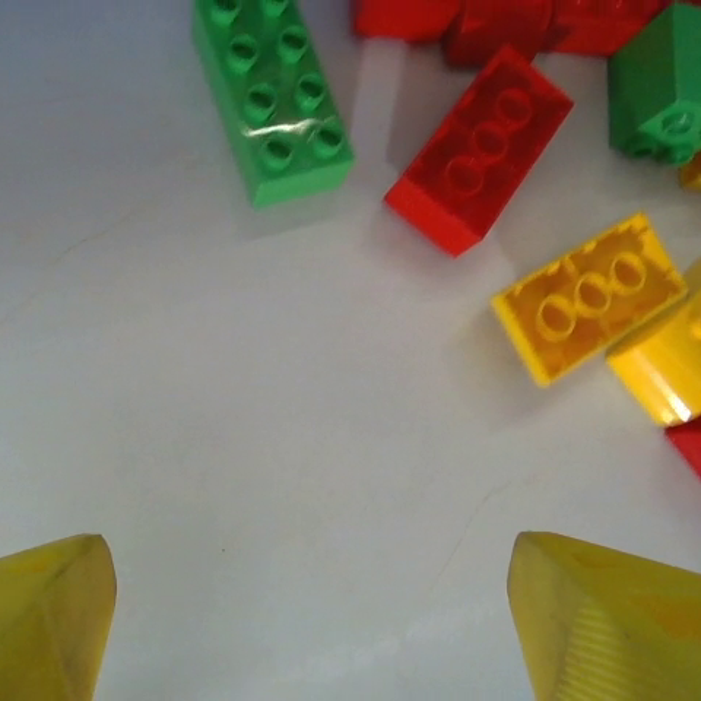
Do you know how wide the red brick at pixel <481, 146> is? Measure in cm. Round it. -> Around 3 centimetres, I'd say.
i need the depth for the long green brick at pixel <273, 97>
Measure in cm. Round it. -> Roughly 17 centimetres.
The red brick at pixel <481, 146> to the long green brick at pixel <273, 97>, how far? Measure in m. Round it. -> 0.07 metres or so.
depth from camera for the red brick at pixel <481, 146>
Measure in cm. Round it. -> Around 18 centimetres.
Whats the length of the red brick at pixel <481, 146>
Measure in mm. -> 67 millimetres end to end.
